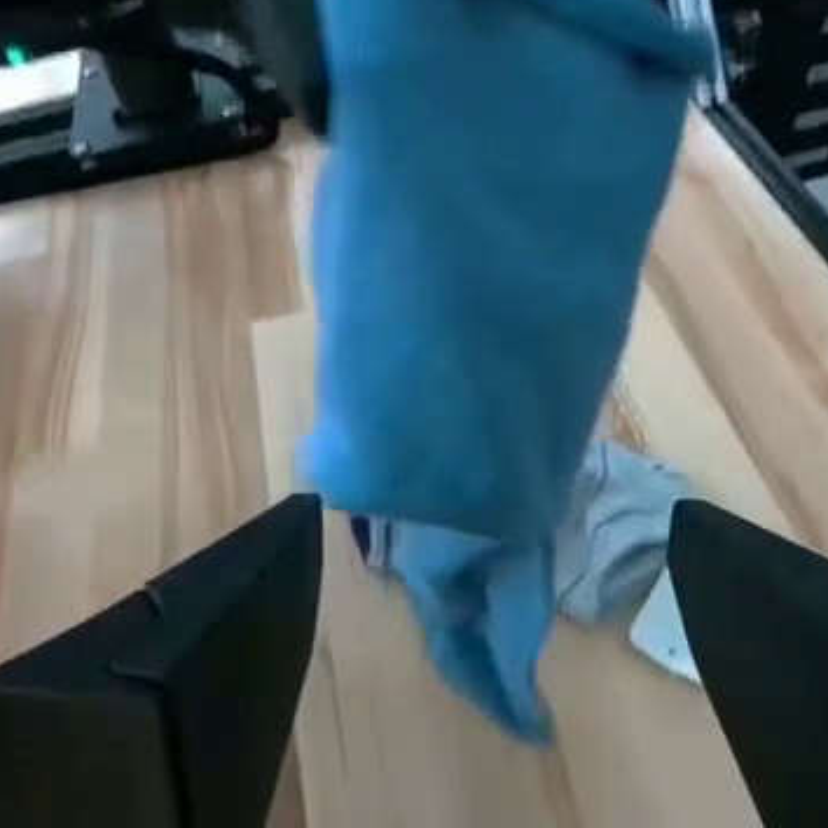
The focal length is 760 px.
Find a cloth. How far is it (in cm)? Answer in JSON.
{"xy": [511, 87], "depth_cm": 10.2}
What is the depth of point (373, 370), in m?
0.11
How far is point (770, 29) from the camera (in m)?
0.59
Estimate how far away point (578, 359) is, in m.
0.11
